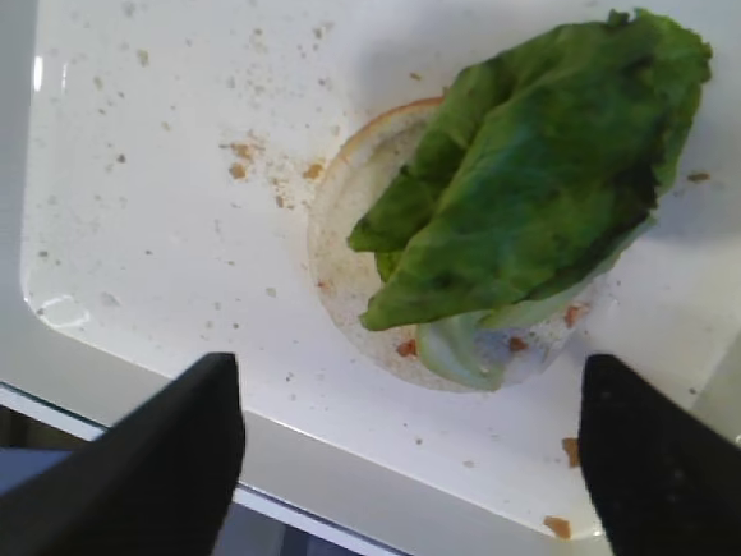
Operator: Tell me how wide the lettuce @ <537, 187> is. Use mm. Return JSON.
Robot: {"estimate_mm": 57}
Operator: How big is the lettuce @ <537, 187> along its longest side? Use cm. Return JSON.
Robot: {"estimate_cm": 10.4}
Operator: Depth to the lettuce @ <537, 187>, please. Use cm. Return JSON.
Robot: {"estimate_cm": 14.8}
